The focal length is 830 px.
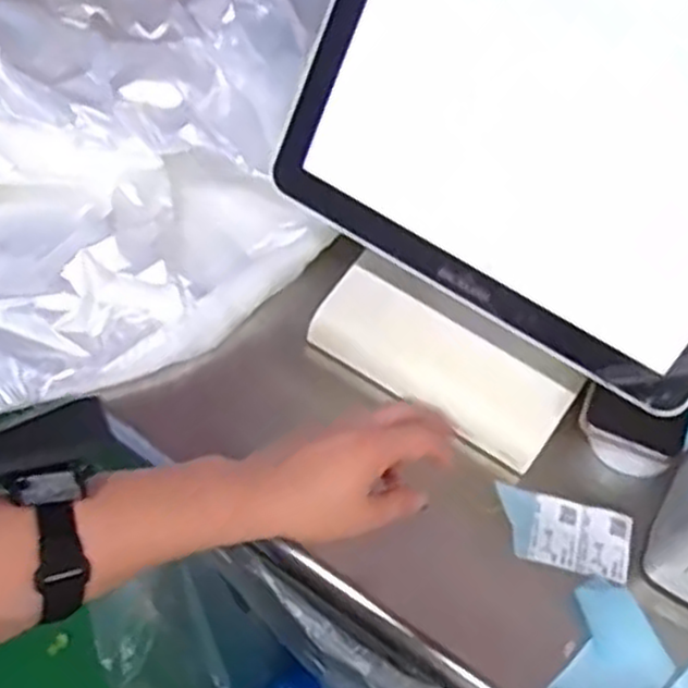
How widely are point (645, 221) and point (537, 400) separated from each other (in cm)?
18.8

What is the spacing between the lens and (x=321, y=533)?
46.8 cm

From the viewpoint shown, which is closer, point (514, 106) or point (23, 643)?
point (514, 106)

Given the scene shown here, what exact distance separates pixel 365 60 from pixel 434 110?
60mm

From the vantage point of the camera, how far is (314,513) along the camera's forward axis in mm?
462

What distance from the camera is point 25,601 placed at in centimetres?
38.4

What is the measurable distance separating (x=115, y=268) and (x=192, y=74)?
18.3cm

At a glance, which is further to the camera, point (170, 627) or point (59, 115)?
point (170, 627)

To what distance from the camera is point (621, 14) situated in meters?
0.554

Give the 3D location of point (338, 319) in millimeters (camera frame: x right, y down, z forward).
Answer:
(-7, -17, 735)

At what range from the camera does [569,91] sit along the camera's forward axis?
583 mm

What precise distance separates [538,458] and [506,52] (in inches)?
12.14

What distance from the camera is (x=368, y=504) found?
47.3 centimetres

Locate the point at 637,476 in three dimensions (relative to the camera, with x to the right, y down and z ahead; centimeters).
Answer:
(24.8, 11.7, 71.6)

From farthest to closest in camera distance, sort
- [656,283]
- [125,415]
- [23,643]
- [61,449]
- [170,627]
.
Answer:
[23,643] > [170,627] > [125,415] > [656,283] > [61,449]

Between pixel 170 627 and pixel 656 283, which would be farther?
pixel 170 627

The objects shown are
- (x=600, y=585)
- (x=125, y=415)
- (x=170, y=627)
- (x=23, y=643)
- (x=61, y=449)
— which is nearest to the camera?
(x=61, y=449)

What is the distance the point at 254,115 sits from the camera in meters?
0.774

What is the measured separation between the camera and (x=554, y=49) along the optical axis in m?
0.580

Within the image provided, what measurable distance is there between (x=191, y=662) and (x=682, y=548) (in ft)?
1.760

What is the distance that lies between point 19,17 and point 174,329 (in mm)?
312

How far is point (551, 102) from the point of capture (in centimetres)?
59.1

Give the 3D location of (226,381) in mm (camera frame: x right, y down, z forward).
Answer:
(-109, 38, 764)
